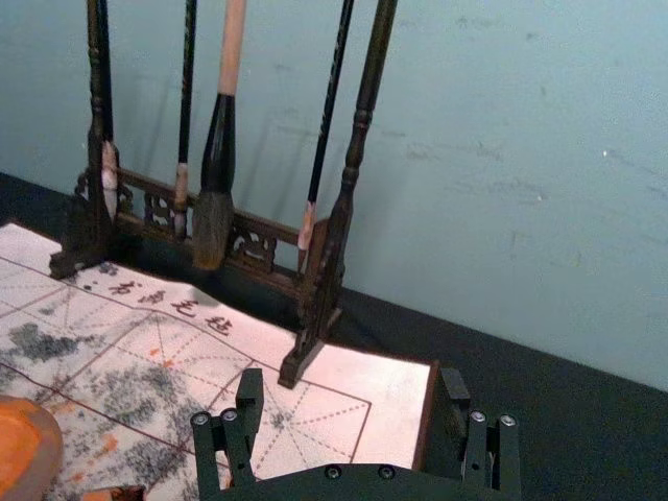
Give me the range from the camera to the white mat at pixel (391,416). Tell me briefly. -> It's about 303 millimetres away.
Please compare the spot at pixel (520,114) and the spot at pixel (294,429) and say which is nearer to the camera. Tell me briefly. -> Going with the spot at pixel (294,429).
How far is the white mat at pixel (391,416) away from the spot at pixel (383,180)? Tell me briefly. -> Best guess: 229 millimetres.
